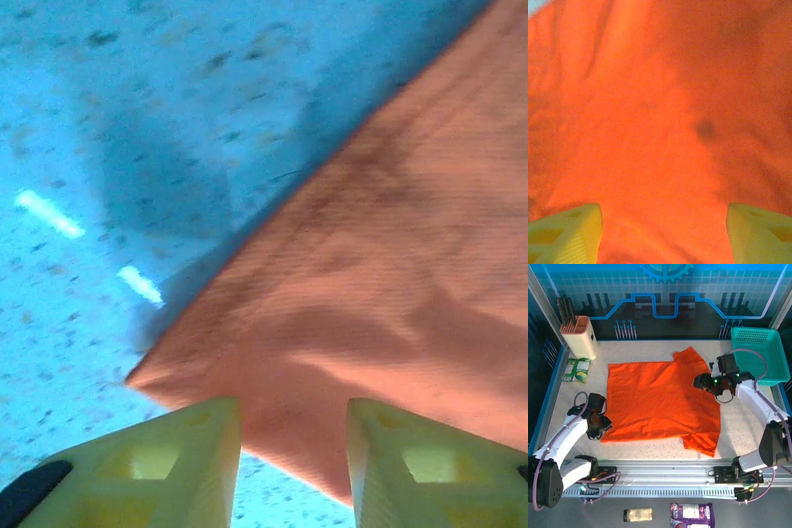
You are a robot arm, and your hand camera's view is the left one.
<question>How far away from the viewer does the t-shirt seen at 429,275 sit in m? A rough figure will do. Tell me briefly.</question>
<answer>Roughly 0.13 metres from the viewpoint.</answer>
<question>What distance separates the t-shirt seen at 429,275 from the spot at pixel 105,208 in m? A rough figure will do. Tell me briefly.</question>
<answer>~0.09 metres</answer>
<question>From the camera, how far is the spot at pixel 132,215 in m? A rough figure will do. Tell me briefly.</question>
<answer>Depth: 0.11 metres.</answer>
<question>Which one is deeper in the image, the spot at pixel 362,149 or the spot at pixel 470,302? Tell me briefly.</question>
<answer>I think the spot at pixel 470,302.</answer>
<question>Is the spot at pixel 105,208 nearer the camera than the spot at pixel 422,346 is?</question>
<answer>yep</answer>
